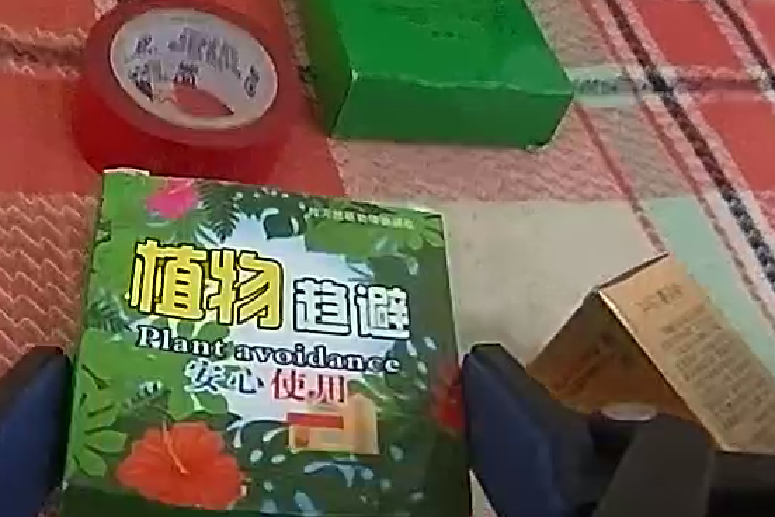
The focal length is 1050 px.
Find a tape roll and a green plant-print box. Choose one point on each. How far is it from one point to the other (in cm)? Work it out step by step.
Tape roll: pixel (184, 83), depth ≈ 21.4 cm
Green plant-print box: pixel (270, 388), depth ≈ 14.5 cm
Gap in the image plane ≈ 4.8 cm
Depth gap = 21.4 - 14.5 = 6.9 cm
Total distance = sqrt(gap in the image plane^2 + depth gap^2) = sqrt(4.8^2 + 6.9^2) = 8.4 cm
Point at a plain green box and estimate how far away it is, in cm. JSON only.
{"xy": [426, 45], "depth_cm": 24.3}
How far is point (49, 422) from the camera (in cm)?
13.2
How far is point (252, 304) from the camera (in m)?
0.15
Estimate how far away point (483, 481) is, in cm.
13.2
